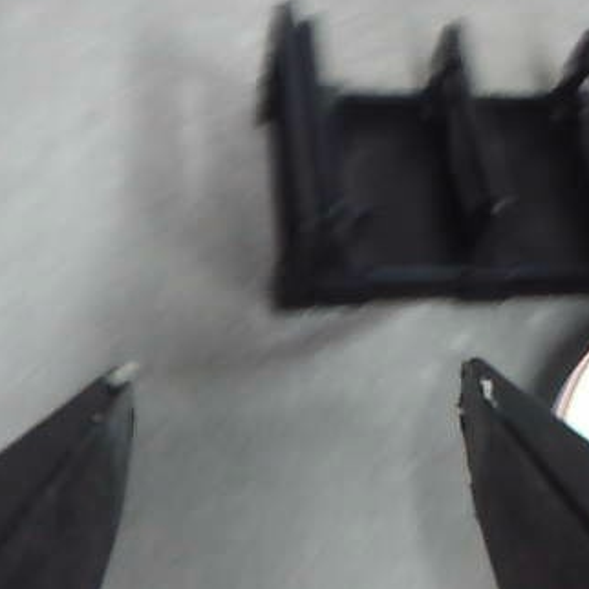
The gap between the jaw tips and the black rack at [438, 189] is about 11.9 inches.
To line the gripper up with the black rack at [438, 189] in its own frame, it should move 2.7 inches to the right and 2.9 inches down.
